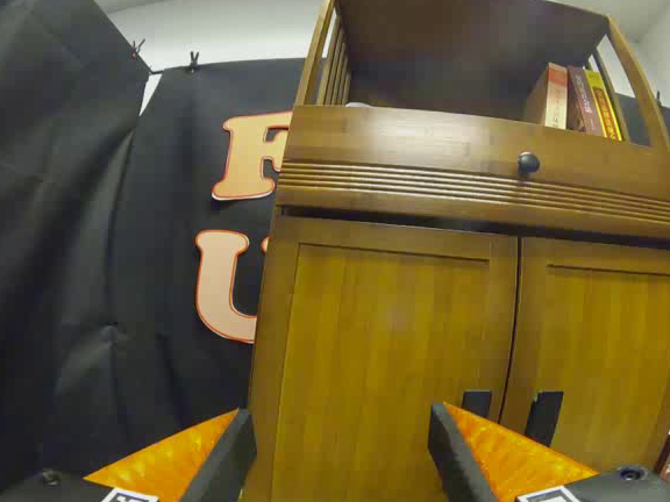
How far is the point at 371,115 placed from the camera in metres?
0.43

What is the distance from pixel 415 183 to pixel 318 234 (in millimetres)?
126

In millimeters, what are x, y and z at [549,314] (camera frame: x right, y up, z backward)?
(234, -80, -354)

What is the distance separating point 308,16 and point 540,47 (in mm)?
1524

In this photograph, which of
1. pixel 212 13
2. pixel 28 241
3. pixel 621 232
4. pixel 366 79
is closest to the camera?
pixel 621 232

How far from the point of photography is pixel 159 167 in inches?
40.33

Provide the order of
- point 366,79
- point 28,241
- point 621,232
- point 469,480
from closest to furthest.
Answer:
point 469,480 → point 621,232 → point 28,241 → point 366,79

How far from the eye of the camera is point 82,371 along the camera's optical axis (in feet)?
2.43

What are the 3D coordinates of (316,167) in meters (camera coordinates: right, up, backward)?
(-0.021, 0.109, -0.418)

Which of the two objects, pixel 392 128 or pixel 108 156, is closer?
pixel 392 128

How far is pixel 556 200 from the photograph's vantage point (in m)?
0.37

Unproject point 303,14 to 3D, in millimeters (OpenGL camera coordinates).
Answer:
(-185, 1503, -1689)

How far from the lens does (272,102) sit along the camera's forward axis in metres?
1.05

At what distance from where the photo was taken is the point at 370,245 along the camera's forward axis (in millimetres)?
400

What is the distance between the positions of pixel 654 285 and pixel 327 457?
46.4 cm

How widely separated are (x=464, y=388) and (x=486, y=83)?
84.3 cm

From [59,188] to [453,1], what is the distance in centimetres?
100.7

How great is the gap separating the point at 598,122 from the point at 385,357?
1.973 ft

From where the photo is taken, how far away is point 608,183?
0.37 metres

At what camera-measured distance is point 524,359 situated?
350 millimetres

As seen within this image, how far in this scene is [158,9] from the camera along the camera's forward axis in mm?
1903

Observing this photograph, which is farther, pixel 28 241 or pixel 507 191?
pixel 28 241

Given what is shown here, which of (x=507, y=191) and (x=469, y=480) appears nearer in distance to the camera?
(x=469, y=480)
